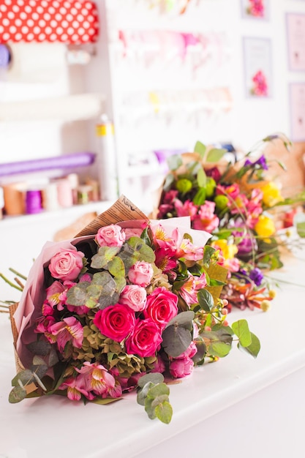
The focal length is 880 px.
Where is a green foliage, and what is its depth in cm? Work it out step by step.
Location: (155, 397)
Edge pixels: (145, 374), (166, 423)
Size in pixels = √((166 - 145)² + (423 - 374)²) = 53 px
Real size ≈ 7.7 cm
Depth = focal length · real size / size in pixels = 880 · 7.7 / 53 = 127.8 cm
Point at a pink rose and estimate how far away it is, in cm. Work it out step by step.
Location: (161, 306)
Edge pixels: (159, 327), (164, 287)
Size in pixels = √((164 - 159)² + (327 - 287)²) = 40 px
Real size ≈ 6.0 cm
Depth = focal length · real size / size in pixels = 880 · 6.0 / 40 = 132.0 cm
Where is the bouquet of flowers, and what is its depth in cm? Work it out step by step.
Location: (123, 314)
Edge pixels: (17, 351), (226, 274)
Size in pixels = √((226 - 17)² + (351 - 274)²) = 223 px
Real size ≈ 33.8 cm
Depth = focal length · real size / size in pixels = 880 · 33.8 / 223 = 133.4 cm
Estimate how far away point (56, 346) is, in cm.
134.1
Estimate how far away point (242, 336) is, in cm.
138.5
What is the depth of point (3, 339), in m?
1.610
